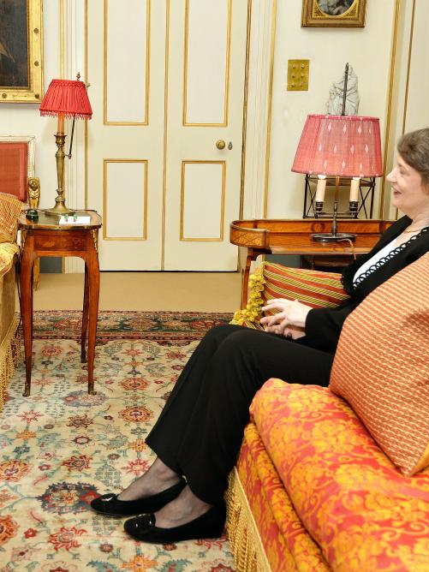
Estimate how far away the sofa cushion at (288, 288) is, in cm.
223.0
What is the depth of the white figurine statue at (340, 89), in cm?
496.9
